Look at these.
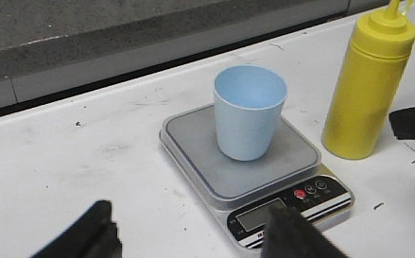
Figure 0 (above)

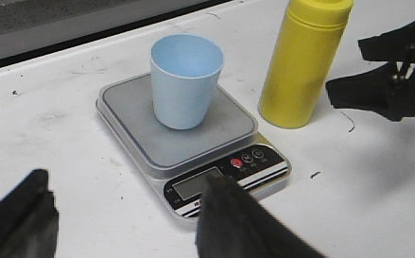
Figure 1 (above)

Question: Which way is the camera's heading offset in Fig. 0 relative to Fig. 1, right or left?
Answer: left

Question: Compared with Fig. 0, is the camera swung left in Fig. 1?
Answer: no

